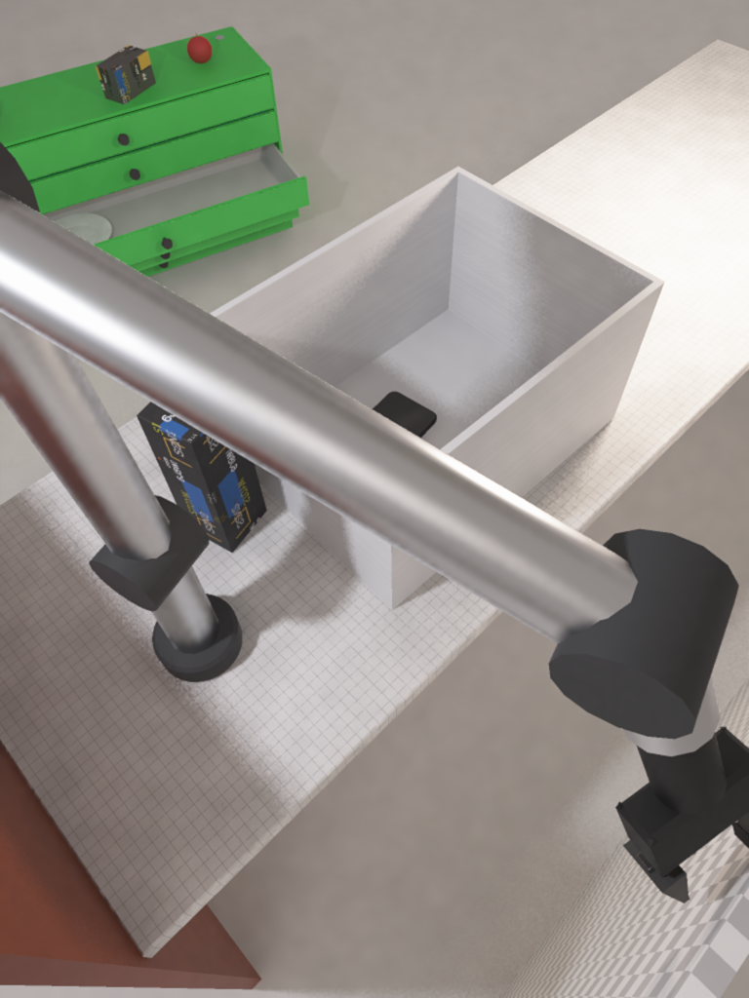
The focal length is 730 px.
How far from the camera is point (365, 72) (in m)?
2.742

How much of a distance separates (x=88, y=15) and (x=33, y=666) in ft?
10.766

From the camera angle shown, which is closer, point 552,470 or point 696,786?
point 696,786

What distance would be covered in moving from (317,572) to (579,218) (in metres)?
0.757

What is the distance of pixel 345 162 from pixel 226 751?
2170 millimetres

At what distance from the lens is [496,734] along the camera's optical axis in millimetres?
1365

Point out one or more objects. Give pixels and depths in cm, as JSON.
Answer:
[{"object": "box", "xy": [205, 477], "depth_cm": 73.2}]

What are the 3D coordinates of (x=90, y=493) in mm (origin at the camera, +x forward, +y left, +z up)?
(518, 201, 4)

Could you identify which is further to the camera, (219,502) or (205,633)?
(219,502)

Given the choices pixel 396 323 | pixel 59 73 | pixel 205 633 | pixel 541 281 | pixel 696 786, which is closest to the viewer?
pixel 696 786

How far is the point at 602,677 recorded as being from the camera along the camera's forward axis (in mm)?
334

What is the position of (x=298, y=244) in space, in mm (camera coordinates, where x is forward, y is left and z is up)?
(2186, 225, 760)

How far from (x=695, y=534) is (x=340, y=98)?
2.020m

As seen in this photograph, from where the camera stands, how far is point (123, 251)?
181.8 centimetres

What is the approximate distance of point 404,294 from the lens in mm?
974

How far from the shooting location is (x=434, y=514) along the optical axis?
0.335 m

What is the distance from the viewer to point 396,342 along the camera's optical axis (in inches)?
40.65

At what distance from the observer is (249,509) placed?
84.5 cm
